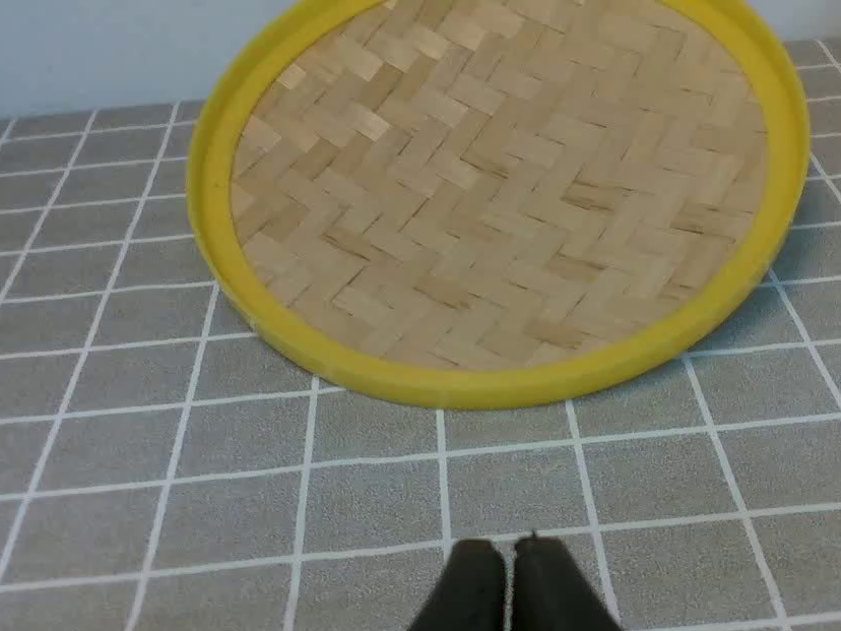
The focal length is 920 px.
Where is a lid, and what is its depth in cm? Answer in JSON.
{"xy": [495, 204], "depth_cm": 40.4}
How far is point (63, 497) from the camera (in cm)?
31.2
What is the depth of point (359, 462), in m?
0.317
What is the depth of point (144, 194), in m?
0.462
